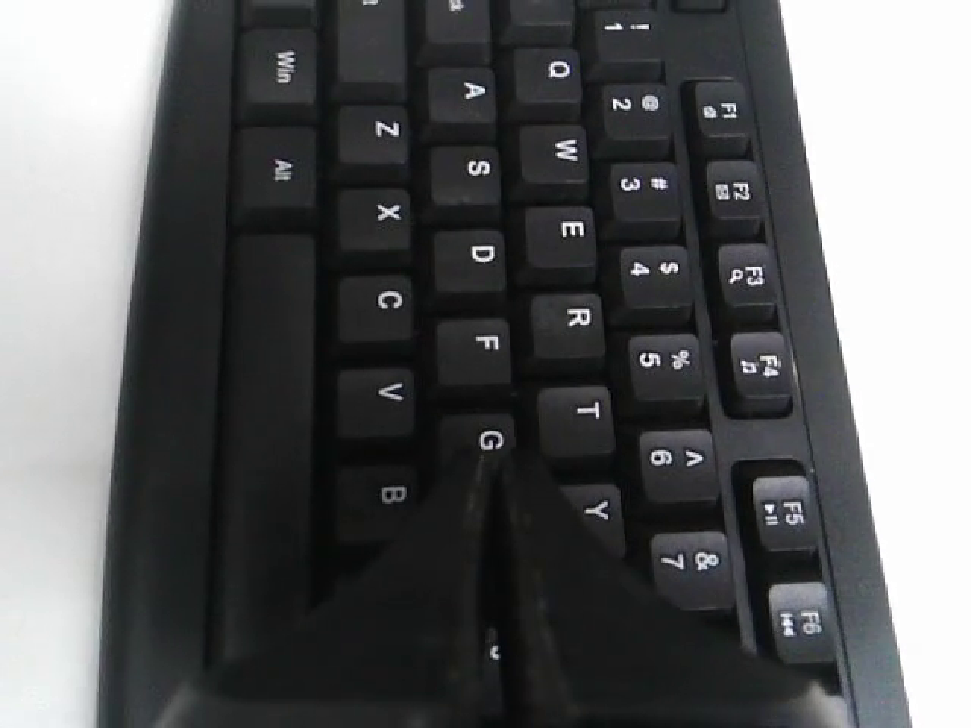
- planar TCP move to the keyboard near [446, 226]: 0.9 cm to the left and 4.0 cm up
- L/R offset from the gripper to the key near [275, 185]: 4.4 cm to the left
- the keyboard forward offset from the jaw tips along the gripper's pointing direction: 5.2 cm
